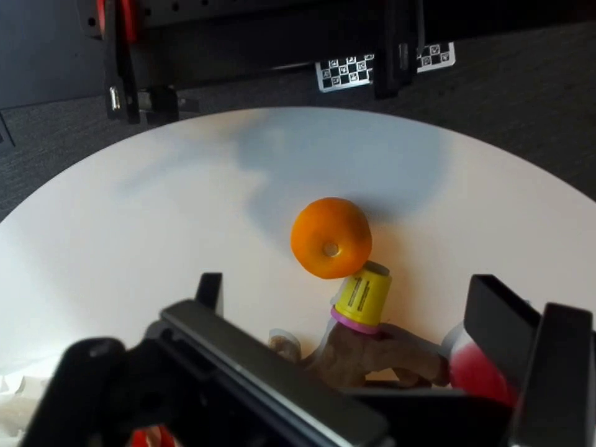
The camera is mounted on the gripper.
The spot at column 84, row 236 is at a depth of 19.5 inches.
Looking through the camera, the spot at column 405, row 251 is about 18.5 inches away.
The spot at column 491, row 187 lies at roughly 17.8 inches from the camera.
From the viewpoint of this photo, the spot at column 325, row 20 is 15.7 inches away.
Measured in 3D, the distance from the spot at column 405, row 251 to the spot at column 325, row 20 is 9.1 inches.
